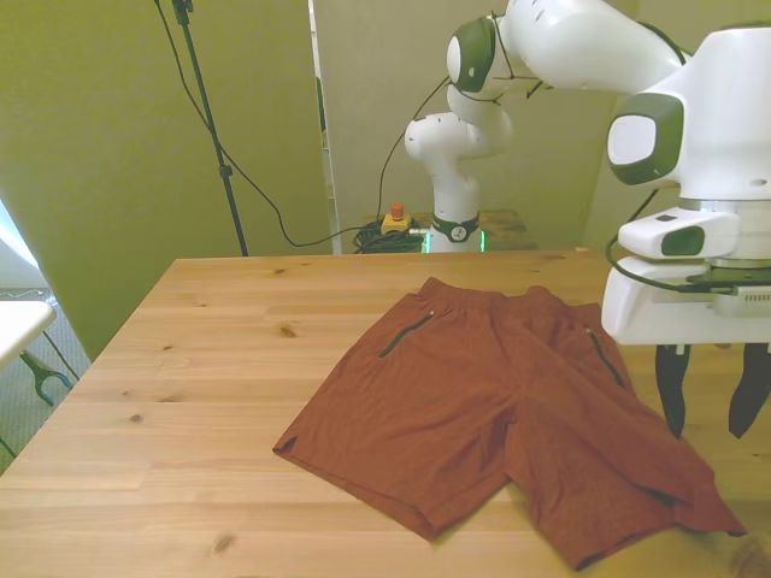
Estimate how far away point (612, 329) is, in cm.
42.0
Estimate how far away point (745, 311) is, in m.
0.402
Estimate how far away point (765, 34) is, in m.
0.341
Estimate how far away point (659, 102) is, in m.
0.410
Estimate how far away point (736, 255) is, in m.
0.382
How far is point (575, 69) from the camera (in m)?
0.586
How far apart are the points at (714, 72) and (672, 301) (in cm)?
18.1
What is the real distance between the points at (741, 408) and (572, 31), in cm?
44.5
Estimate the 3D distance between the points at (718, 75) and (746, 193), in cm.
9.3
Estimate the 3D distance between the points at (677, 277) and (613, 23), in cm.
33.6
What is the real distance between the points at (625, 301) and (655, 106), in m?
0.171
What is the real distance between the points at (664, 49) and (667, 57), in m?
0.010
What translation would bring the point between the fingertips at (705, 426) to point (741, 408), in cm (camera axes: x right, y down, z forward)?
2.4, -2.0, -1.3
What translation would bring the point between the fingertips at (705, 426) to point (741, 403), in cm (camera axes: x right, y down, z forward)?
2.4, -2.5, -1.3
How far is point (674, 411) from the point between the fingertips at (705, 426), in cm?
4.3
